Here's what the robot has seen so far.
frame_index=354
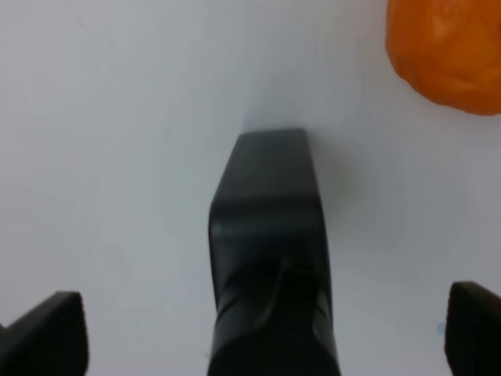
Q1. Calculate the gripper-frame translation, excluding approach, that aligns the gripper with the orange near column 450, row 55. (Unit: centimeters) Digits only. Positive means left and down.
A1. (-6.5, -5.5)

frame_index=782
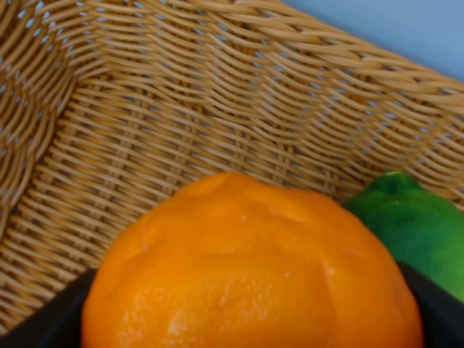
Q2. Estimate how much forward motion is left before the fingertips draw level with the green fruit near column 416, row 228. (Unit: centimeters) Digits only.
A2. 4.1

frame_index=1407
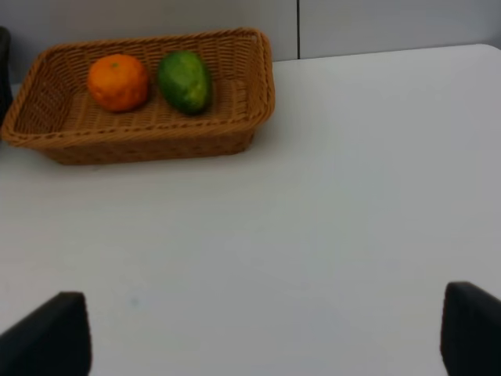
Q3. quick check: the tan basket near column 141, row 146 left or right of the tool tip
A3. left

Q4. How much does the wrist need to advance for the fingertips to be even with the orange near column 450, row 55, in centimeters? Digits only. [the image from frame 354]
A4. 7.0

